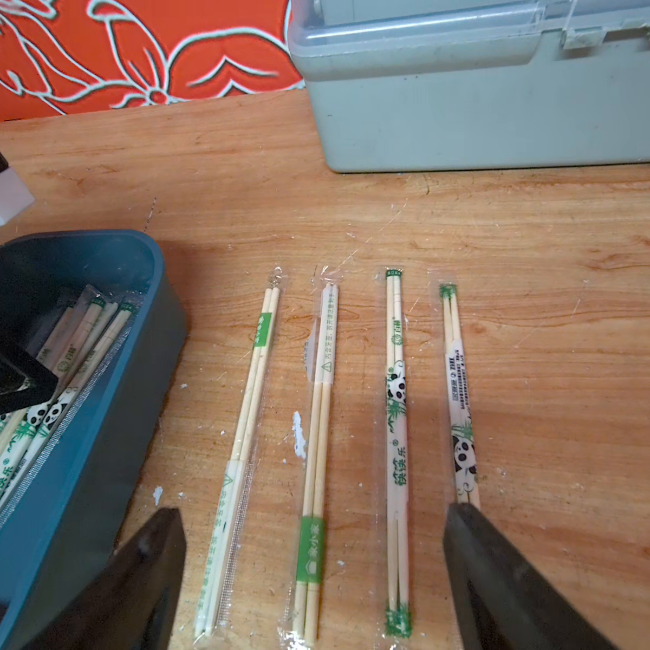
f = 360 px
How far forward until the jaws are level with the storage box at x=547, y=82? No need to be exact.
23 cm
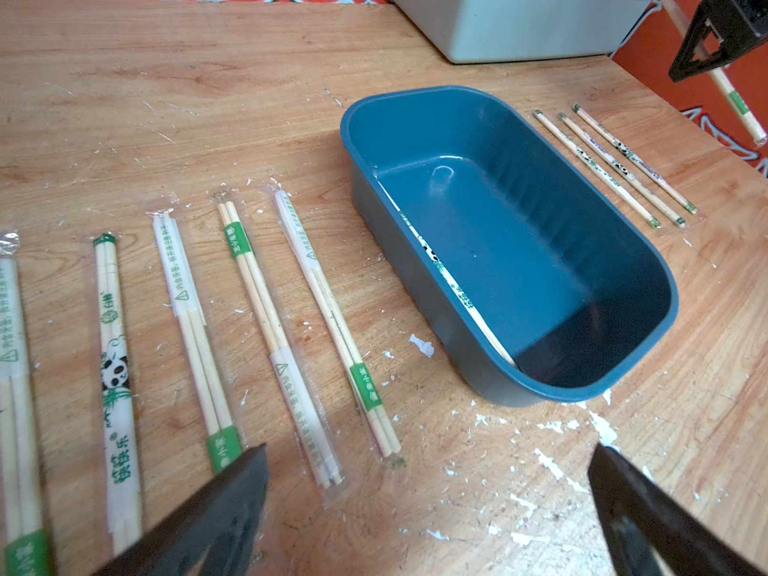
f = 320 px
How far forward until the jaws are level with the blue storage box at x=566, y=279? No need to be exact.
19 cm
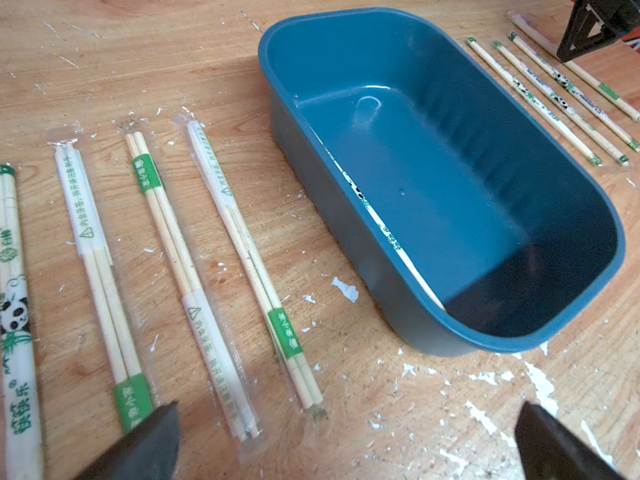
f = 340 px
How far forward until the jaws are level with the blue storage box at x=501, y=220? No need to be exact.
18 cm
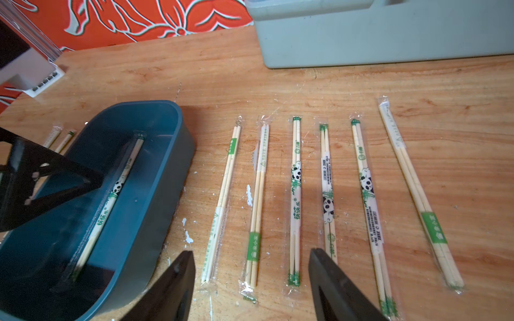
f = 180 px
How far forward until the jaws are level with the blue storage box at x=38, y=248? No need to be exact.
8 cm
